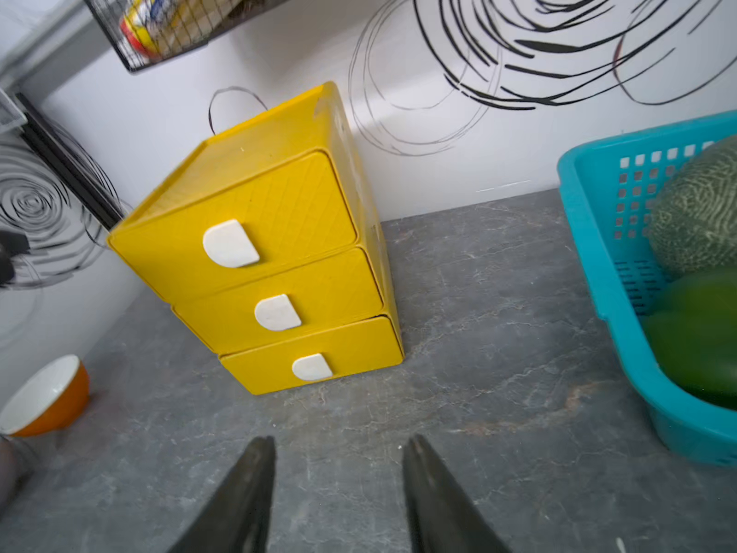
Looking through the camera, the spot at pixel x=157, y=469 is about 12.8 in away.
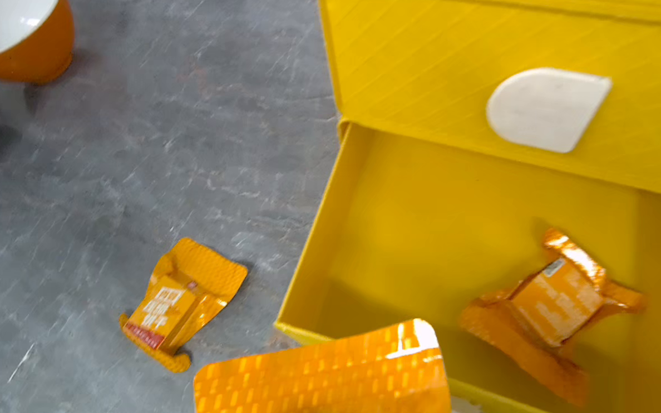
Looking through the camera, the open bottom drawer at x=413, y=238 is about 9.9 in away.
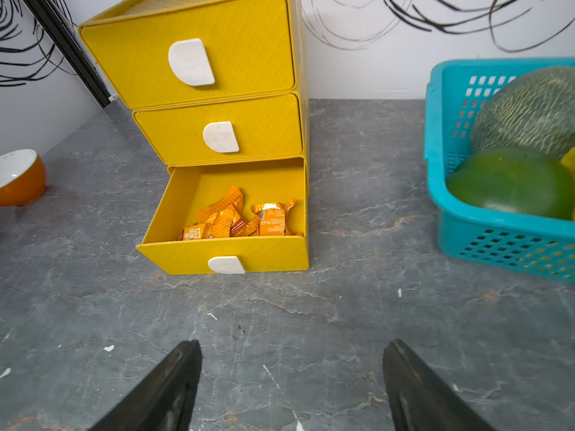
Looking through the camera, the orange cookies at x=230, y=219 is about 12.5 in away.
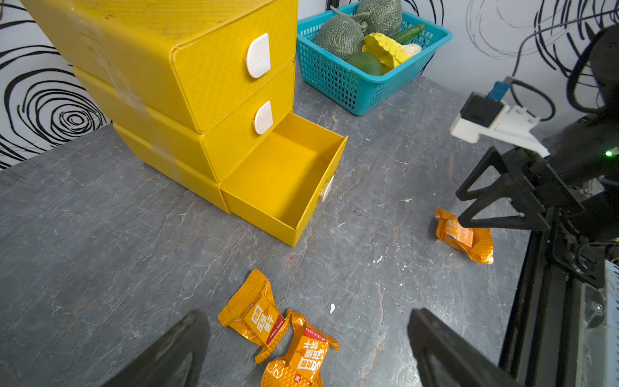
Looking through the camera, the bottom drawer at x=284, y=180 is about 14.9 in away.
